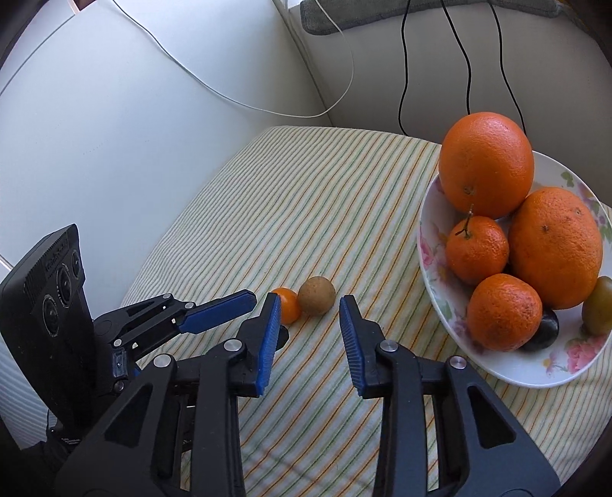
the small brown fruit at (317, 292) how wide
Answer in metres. 0.025 m.
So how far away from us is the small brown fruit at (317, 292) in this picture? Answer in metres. 0.151 m.
